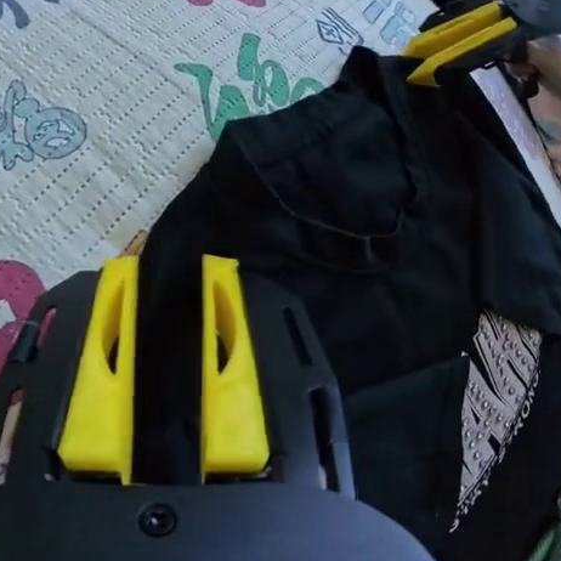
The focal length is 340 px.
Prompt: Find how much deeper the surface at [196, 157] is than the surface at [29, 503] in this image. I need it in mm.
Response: 149

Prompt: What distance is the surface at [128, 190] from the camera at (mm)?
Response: 169

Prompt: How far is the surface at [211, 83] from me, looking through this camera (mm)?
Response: 200

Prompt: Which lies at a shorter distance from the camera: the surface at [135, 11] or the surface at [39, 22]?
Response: surface at [39, 22]

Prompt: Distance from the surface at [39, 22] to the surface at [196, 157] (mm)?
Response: 162

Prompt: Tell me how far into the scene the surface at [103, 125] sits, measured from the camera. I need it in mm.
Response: 167

